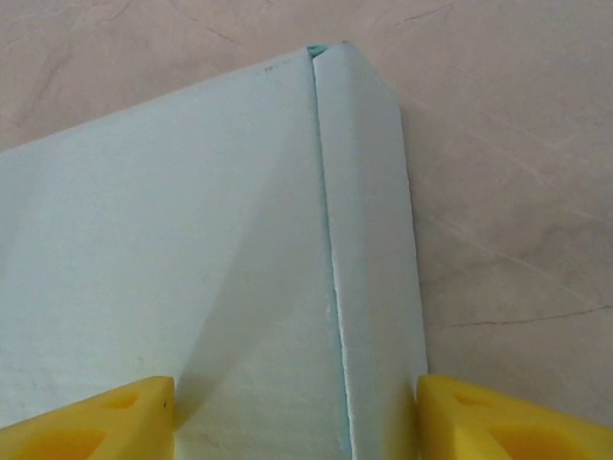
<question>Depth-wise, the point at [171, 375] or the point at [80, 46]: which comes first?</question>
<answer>The point at [171, 375]</answer>
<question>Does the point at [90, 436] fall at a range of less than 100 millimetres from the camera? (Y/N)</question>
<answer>Y</answer>
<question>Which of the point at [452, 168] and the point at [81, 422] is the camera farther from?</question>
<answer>The point at [452, 168]</answer>
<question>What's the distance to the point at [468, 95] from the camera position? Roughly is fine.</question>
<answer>110 millimetres</answer>
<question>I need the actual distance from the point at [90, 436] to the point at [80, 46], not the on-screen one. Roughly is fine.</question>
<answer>153 millimetres</answer>
